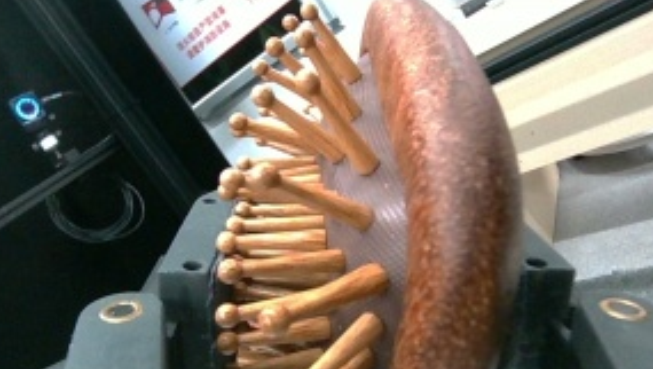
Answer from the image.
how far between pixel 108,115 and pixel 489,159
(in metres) about 1.502m
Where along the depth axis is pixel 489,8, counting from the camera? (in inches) about 49.3in
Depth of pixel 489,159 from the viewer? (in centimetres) about 6.3cm
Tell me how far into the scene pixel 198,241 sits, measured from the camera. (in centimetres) about 9.0cm
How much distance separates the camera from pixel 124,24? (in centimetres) about 135.5cm
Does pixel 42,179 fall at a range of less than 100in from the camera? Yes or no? yes
